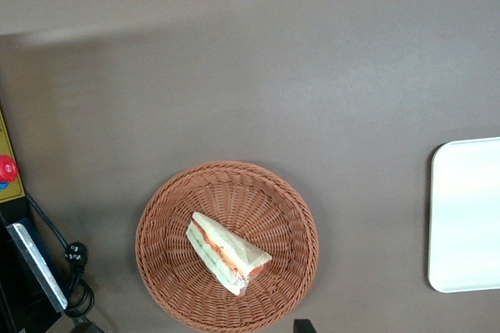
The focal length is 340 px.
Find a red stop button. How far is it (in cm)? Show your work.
Position in the image: (4, 171)
Endpoints: (3, 154), (3, 182)
Size in the image = 182 − 154 = 28 px
Actual size ≈ 4.3 cm
Depth = focal length × actual size ÷ size in the image = 340 × 4.3 ÷ 28 = 52.2 cm
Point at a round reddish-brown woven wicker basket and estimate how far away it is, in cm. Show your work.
Position in the image: (239, 194)
Endpoints: (164, 184), (290, 310)
Size in the image = √((290 − 164)² + (310 − 184)²) = 178 px
Actual size ≈ 28.9 cm
Depth = focal length × actual size ÷ size in the image = 340 × 28.9 ÷ 178 = 55.2 cm
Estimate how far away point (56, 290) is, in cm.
51.7
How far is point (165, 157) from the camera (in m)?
0.562
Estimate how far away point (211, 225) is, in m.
0.534
